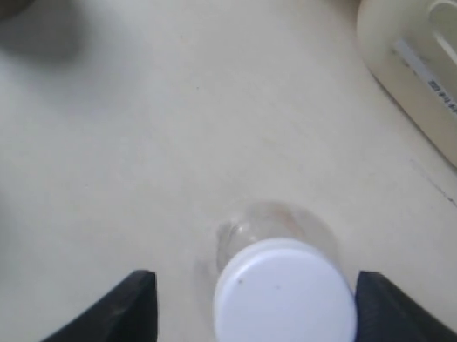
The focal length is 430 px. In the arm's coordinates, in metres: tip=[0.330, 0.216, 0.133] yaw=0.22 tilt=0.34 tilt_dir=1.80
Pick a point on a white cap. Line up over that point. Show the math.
White cap: at (285, 325)
Going straight down, the gripper lands at: (258, 301)
Gap right in the image ~ 0.007 m
Gap up in the image ~ -0.005 m
Image right, in the arm's axes = (cos(yaw), sin(yaw)) = (cos(0.22), sin(0.22)) = (0.976, 0.218)
Image up, in the arm's axes = (-sin(yaw), cos(yaw)) = (-0.218, 0.976)
Move = gap right * image right + gap up * image up = 0.007 * (0.976, 0.218) + (-0.005) * (-0.218, 0.976) = (0.008, -0.003) m
Goal = tip + move = (0.330, 0.216) + (0.008, -0.003) = (0.338, 0.213) m
Length of the move = sqrt(0.008**2 + (-0.003)**2) = 0.009 m
Lined up before the move (within 0.02 m)? 0.009 < 0.02, so yes
